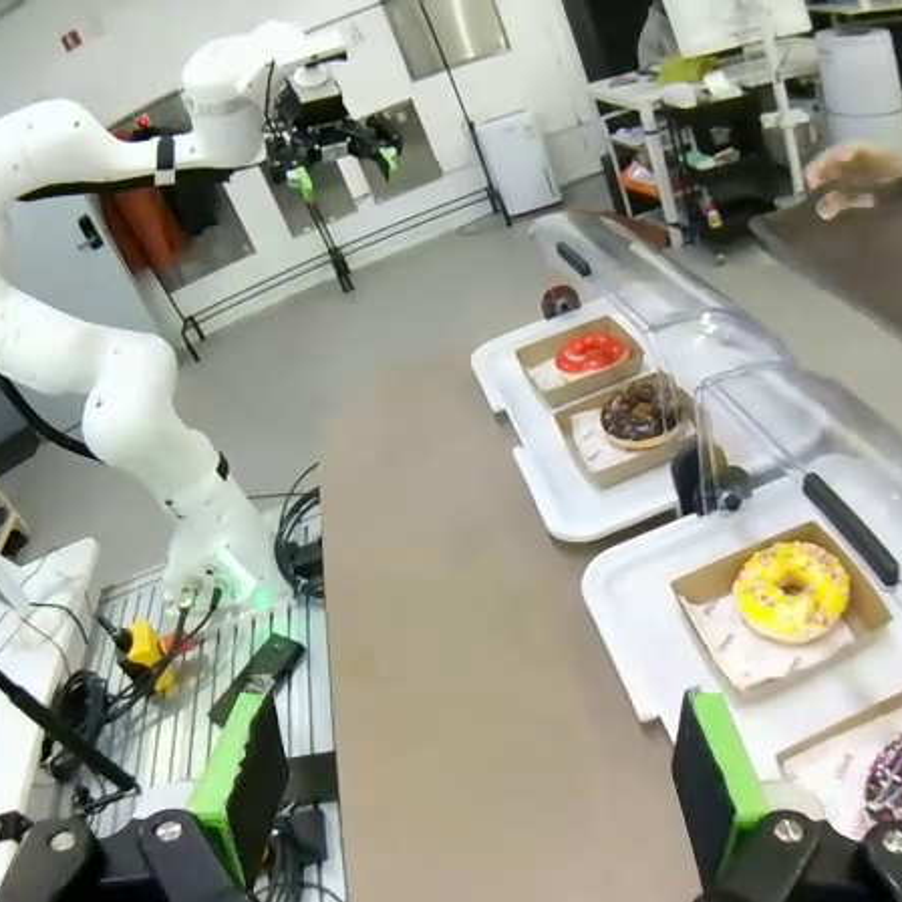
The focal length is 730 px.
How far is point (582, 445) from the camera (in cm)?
81.6
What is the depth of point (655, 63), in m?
2.956
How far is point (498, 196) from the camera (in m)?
4.058
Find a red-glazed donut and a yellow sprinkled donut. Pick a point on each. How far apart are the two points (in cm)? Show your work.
Red-glazed donut: at (596, 351), depth ~ 90.0 cm
Yellow sprinkled donut: at (794, 584), depth ~ 55.5 cm
Gap across the image ~ 27.6 cm
Depth gap = 90.0 - 55.5 = 34.5 cm
Straight-line distance = sqrt(gap across the image**2 + depth gap**2) = sqrt(27.6**2 + 34.5**2) = 44.2 cm
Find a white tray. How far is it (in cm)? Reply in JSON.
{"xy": [661, 663], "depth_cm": 56.6}
